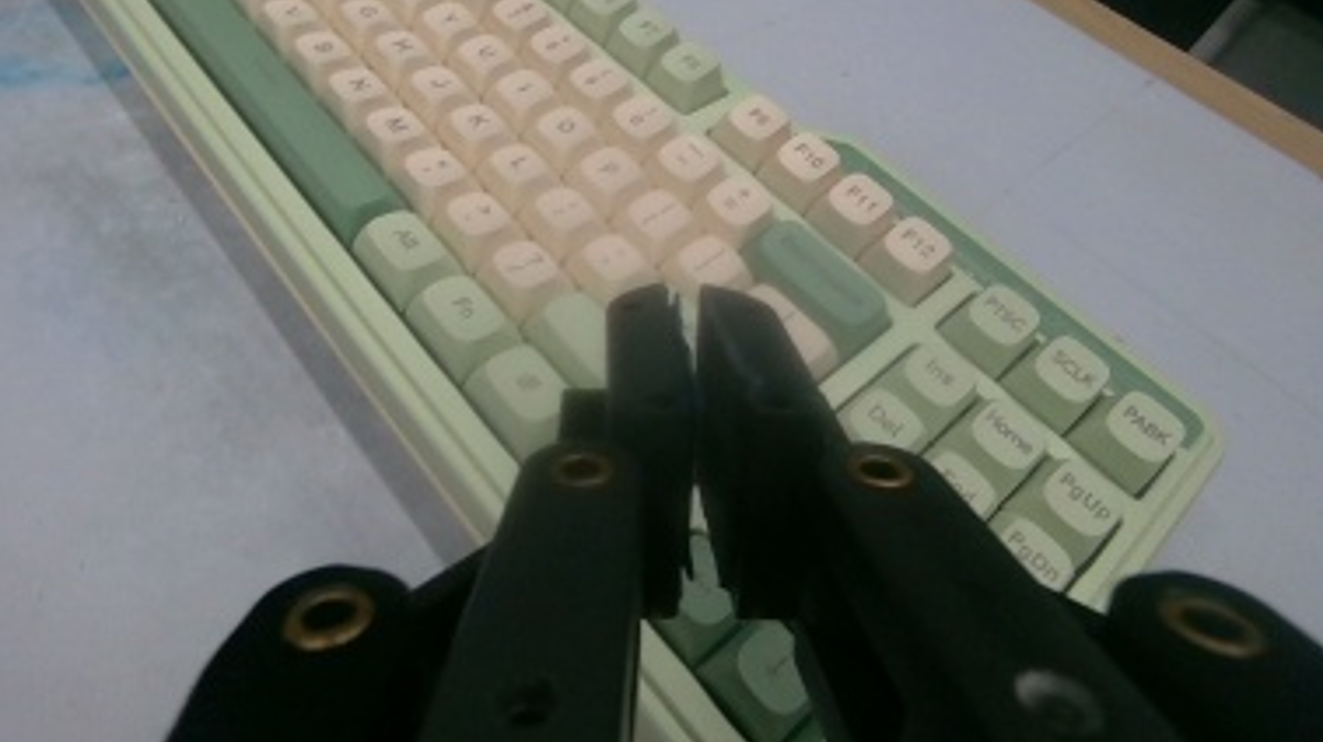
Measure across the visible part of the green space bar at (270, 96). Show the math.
Physical span ≈ 1.6 cm
Edge pixels: (247, 117), (292, 78)
Apparent span = √((292 − 247)² + (117 − 78)²) = 60 px
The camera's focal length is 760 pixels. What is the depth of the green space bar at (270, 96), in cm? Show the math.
Distance = focal length × physical span / apparent span = 760 × 1.6 / 60 = 20.3 cm
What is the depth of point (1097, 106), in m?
0.329
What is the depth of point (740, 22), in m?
0.319
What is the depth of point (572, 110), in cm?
21.0
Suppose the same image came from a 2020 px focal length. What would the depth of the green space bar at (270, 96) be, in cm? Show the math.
Distance = focal length × physical span / apparent span = 2020 × 1.6 / 60 = 53.9 cm
